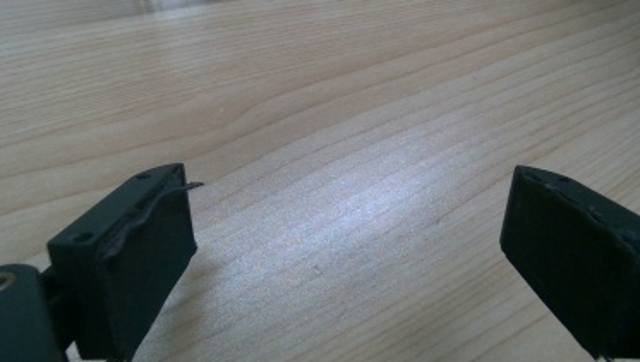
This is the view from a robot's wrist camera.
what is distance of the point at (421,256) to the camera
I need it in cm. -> That's 12.9 centimeters.
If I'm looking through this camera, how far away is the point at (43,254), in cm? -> About 10.9 centimeters from the camera.
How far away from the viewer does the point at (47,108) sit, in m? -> The depth is 0.133 meters.
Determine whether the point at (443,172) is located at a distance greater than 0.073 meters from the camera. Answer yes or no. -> Yes.
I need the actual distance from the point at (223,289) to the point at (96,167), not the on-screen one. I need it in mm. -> Somewhere around 61 millimeters.
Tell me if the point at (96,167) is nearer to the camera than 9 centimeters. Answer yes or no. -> No.
